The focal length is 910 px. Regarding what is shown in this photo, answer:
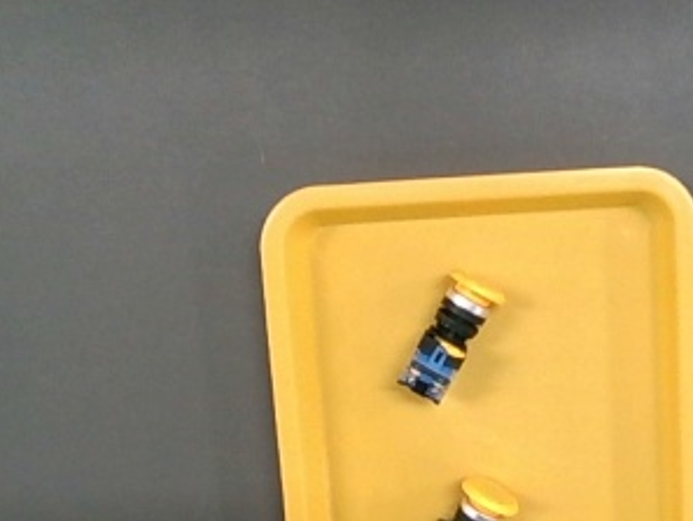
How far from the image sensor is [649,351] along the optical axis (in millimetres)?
557

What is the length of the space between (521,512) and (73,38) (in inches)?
16.43

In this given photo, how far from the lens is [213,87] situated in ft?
1.95

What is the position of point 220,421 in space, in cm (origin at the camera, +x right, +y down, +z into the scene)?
(-8.3, 10.8, 60.3)

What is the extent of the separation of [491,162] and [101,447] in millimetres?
319

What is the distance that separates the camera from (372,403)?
0.58 m

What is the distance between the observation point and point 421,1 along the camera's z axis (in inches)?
22.51

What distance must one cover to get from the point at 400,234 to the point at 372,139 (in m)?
0.06

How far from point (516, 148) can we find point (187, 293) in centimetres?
23.1

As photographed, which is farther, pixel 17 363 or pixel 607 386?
pixel 17 363

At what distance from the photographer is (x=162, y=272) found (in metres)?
0.60

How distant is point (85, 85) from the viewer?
60.6 centimetres

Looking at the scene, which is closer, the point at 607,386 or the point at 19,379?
the point at 607,386

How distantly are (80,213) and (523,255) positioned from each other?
0.942ft

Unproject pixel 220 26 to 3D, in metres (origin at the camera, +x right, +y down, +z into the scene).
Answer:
(-0.077, -0.144, 0.591)

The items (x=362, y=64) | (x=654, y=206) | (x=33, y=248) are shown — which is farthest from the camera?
(x=33, y=248)

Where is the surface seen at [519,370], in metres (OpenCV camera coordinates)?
(0.111, 0.071, 0.570)

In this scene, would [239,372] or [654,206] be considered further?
[239,372]

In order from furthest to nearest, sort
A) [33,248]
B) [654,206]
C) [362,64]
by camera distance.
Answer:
[33,248] > [362,64] > [654,206]

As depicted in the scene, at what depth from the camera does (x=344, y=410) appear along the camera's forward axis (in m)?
0.59

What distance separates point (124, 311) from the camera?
608 mm

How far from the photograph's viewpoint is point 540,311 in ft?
1.86

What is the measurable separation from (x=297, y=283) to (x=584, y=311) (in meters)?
0.18
